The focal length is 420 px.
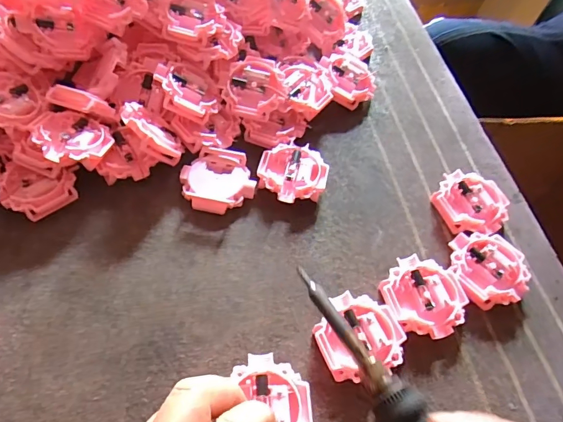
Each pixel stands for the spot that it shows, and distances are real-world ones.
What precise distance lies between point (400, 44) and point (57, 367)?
0.421 meters

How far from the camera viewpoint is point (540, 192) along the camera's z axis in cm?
90.8

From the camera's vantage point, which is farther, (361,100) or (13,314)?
(361,100)

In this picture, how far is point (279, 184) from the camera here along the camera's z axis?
0.320 metres

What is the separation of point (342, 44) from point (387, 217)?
0.189 metres

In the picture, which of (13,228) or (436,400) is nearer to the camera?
(436,400)

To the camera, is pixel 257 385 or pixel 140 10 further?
pixel 140 10

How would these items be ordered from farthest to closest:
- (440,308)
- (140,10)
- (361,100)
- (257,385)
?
1. (361,100)
2. (140,10)
3. (440,308)
4. (257,385)

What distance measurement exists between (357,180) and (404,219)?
48mm

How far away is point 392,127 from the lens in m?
0.380

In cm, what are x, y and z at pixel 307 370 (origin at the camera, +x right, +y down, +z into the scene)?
(1.6, 9.8, 26.2)

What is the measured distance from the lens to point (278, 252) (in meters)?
0.300

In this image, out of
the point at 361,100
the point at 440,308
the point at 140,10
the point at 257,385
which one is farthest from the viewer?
the point at 361,100

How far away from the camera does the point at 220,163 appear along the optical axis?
0.325 metres

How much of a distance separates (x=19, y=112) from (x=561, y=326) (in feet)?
1.332

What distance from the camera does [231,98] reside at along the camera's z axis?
33.9 cm

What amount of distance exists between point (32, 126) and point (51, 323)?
13.7 cm

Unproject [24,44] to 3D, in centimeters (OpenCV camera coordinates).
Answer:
(-19.3, -12.5, 31.4)

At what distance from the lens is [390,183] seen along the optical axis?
0.345 metres

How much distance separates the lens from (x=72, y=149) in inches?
11.42

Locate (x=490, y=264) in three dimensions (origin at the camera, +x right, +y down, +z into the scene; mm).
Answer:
(145, 37, 297)

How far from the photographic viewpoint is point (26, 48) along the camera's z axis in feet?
1.028

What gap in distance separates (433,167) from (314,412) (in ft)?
0.712
